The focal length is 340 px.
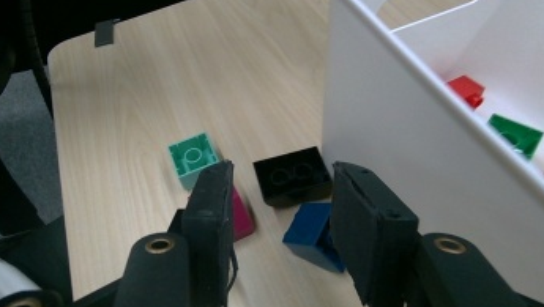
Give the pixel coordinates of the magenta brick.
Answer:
(240,213)

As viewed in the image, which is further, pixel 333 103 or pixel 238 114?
pixel 238 114

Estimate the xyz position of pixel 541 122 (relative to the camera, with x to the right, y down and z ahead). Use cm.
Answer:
(19.6, -2.3, 26.1)

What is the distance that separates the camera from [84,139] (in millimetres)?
295

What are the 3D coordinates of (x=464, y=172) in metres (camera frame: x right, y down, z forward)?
(0.058, 0.006, 0.106)

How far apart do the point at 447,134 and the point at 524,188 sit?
0.085ft

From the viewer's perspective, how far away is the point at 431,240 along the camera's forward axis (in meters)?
0.071

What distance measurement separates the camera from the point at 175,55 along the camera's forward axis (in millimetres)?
354

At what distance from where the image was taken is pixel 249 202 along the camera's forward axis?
251mm

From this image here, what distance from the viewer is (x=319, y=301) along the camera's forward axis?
208 millimetres

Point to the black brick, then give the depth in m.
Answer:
(292,173), 0.239 m

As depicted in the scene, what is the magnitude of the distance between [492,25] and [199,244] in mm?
263

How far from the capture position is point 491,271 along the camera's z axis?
6.1cm

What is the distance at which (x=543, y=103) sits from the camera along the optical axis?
0.257m

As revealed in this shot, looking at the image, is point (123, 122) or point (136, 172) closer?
point (136, 172)

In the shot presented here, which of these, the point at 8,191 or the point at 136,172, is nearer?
the point at 136,172

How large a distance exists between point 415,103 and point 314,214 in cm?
11.6

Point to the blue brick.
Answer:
(309, 232)

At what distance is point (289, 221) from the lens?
24.0 centimetres

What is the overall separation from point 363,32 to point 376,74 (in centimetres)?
1.6
